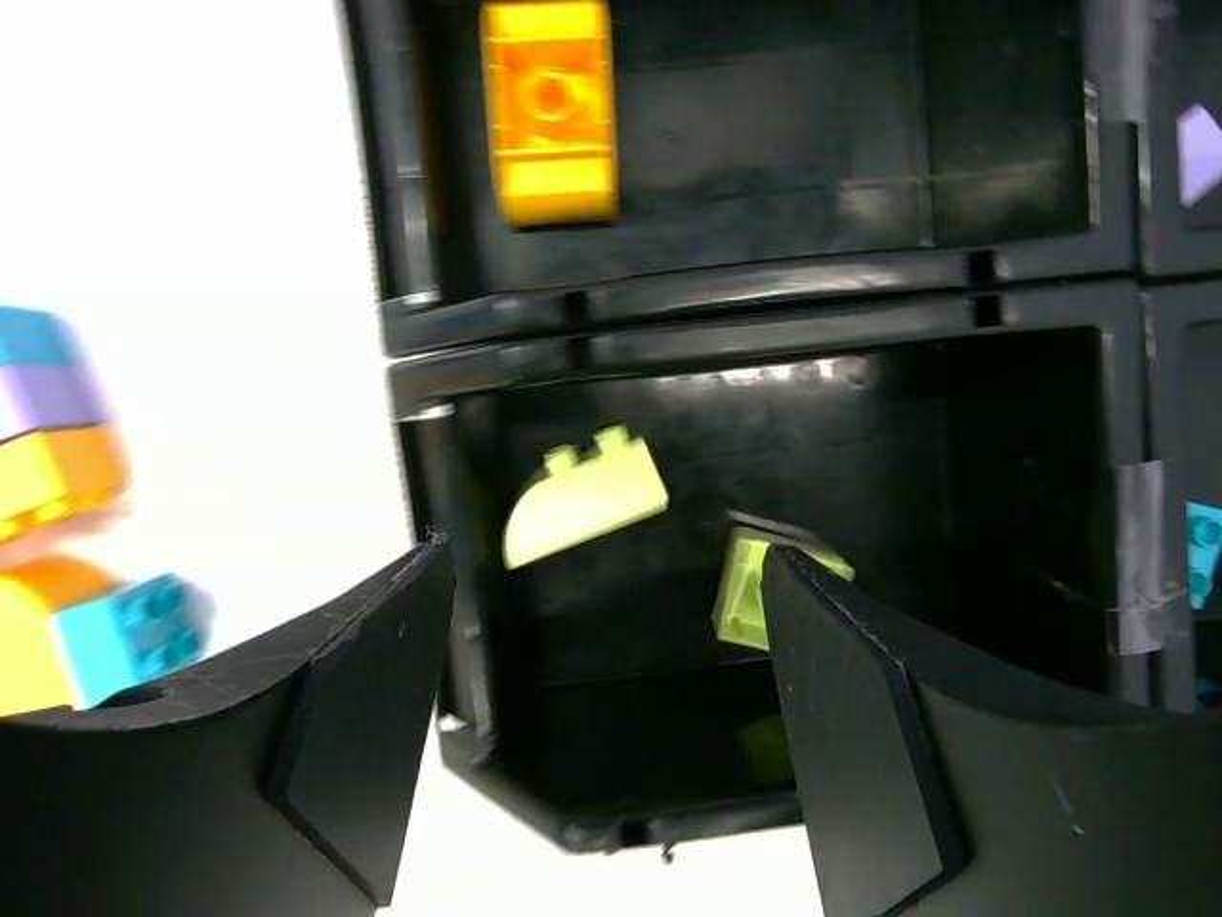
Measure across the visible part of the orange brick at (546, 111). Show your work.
Real size: about 3.6 cm
Opposite edges: (487, 115), (615, 108)
Size in the image = sqrt((615 - 487)^2 + (115 - 108)^2) = 128 px
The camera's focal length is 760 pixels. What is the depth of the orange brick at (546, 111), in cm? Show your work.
Depth = focal length * real size / size in the image = 760 * 3.6 / 128 = 21.4 cm
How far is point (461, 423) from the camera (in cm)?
20.0
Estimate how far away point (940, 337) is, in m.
0.162
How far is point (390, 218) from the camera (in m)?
0.197
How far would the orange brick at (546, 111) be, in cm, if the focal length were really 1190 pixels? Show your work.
Depth = focal length * real size / size in the image = 1190 * 3.6 / 128 = 33.5 cm
